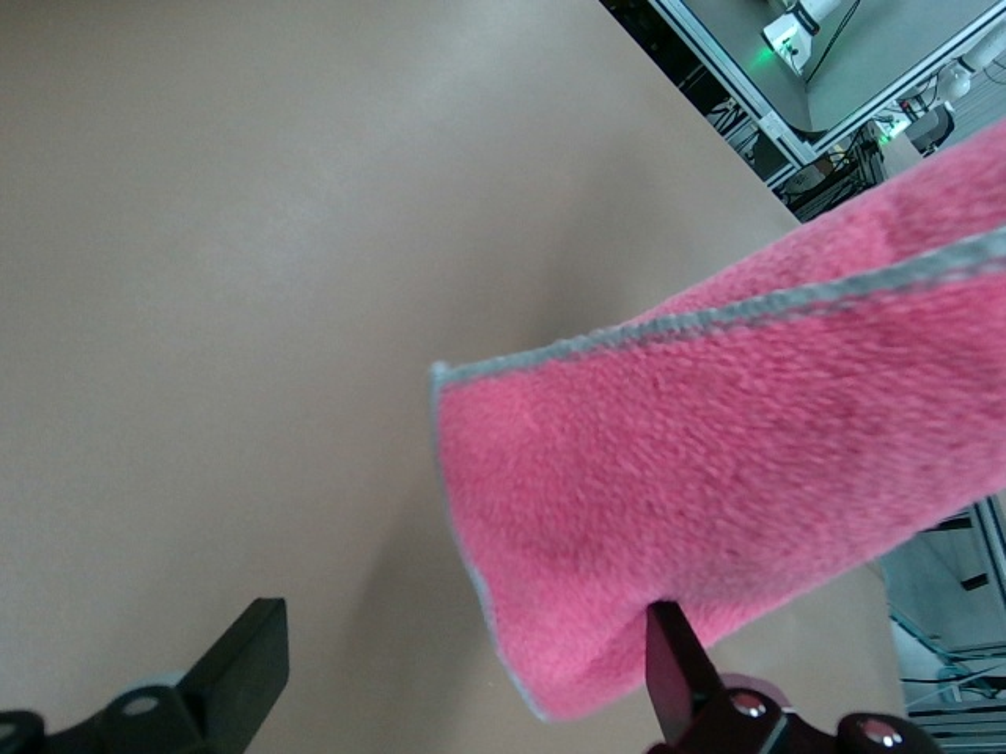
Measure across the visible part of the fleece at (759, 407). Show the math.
Real span ≈ 7.6 cm
Opposite edges: (706, 282), (832, 576)
Apparent span = √((832 − 706)² + (576 − 282)²) = 320 px
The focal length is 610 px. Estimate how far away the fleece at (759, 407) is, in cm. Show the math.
Depth = focal length × real span / apparent span = 610 × 7.6 / 320 = 14.5 cm
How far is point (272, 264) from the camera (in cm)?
45.1
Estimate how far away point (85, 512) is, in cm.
31.2
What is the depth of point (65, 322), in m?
0.35
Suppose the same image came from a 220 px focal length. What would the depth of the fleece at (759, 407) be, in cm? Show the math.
Depth = focal length × real span / apparent span = 220 × 7.6 / 320 = 5.2 cm
